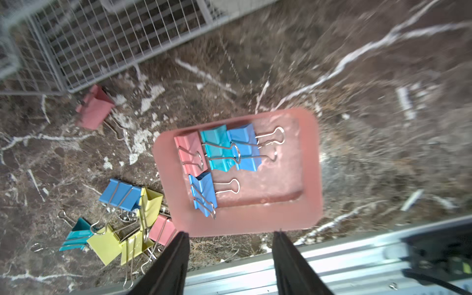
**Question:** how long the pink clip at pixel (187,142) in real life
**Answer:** 0.051 metres

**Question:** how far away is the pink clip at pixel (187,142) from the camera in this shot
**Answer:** 0.201 metres

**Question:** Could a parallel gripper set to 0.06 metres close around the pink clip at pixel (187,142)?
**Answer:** yep

